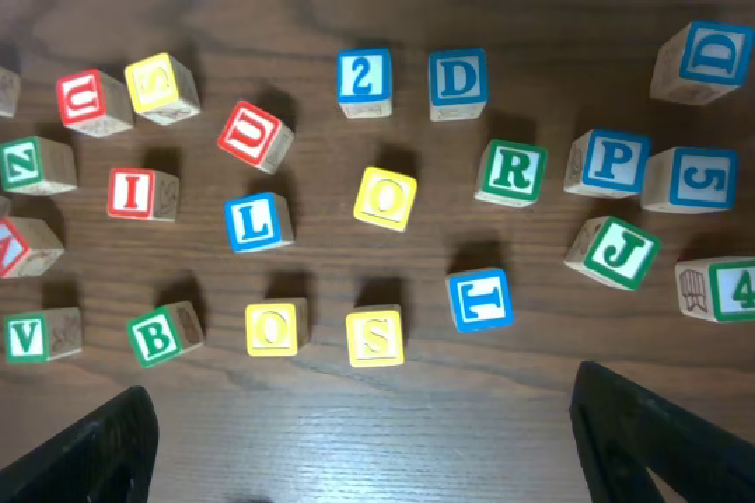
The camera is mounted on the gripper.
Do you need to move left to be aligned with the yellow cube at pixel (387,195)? No.
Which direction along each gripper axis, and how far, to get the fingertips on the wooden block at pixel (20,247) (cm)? 20.9 centimetres to the left; 4.5 centimetres down; 18.6 centimetres forward.
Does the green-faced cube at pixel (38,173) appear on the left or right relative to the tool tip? Left.
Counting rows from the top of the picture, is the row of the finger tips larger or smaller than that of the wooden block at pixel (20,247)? Larger.
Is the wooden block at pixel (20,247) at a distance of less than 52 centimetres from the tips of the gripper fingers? Yes.
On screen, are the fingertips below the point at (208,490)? No.
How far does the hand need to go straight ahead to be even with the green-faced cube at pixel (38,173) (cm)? About 20.4 centimetres.
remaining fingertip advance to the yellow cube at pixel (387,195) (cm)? About 17.0 centimetres.
